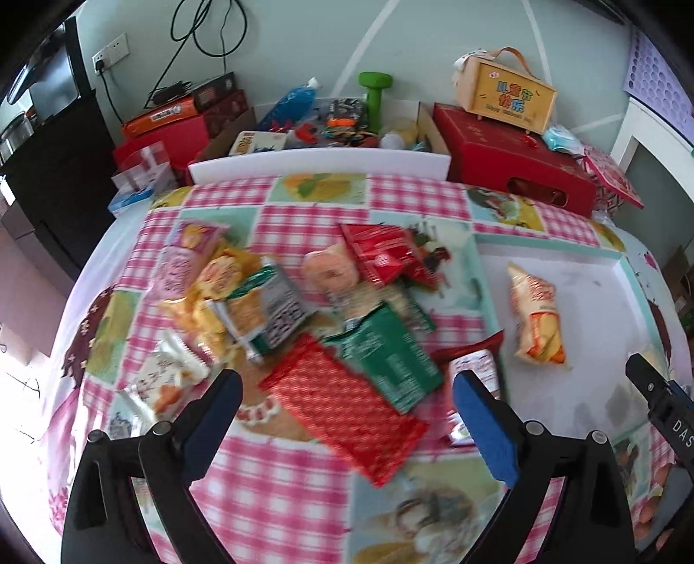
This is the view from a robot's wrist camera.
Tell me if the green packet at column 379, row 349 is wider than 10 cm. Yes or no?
no

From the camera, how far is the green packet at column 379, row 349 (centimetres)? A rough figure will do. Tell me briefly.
17 cm from the camera.

